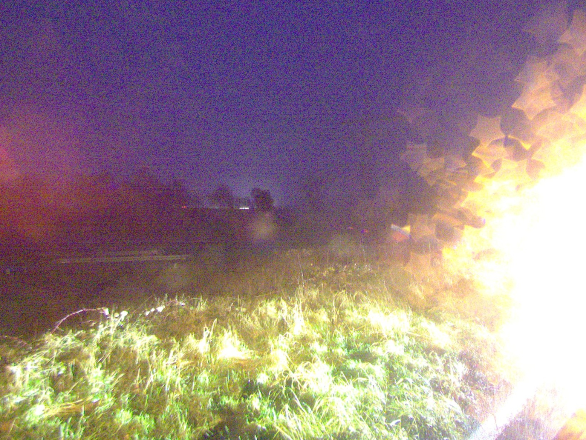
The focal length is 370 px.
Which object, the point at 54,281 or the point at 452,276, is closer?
the point at 452,276

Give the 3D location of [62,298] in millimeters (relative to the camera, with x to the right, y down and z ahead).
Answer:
(-14273, 4660, 23298)

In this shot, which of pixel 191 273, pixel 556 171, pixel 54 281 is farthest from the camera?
pixel 556 171

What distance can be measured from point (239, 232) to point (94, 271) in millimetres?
51134

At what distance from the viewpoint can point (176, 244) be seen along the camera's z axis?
4910 cm

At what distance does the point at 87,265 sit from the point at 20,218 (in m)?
53.5

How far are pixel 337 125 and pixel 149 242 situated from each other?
6625cm

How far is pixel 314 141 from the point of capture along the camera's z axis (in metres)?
2.19

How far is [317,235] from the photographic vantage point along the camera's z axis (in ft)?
225

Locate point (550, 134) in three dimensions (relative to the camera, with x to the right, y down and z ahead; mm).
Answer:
(51331, -16376, 74166)

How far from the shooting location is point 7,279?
22.4 metres

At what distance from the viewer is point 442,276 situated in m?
7.61

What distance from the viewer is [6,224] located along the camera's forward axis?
2587 inches

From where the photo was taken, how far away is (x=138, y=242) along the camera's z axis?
197ft

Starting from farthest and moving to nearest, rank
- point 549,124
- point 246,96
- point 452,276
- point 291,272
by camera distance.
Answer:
point 549,124, point 291,272, point 452,276, point 246,96

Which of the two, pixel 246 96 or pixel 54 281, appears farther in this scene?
pixel 54 281

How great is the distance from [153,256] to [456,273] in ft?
81.6

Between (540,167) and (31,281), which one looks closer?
(31,281)

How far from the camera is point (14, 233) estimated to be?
65161mm

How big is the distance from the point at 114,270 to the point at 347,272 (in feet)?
79.0

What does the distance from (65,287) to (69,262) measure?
391cm

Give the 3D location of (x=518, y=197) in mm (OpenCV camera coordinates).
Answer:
(16110, -1563, 26633)

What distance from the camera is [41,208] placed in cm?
7262
